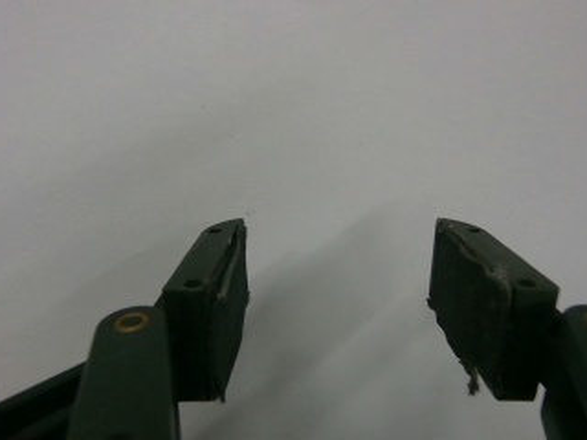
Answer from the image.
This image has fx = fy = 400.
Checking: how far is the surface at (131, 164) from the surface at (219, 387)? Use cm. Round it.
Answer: 9 cm
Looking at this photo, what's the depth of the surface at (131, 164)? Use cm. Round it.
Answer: 14 cm
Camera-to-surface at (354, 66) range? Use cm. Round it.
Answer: 17 cm
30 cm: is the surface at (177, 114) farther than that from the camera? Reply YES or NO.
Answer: NO
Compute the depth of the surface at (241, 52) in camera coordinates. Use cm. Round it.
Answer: 16 cm
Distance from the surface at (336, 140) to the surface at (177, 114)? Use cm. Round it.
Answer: 6 cm
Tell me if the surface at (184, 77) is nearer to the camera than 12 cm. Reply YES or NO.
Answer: NO
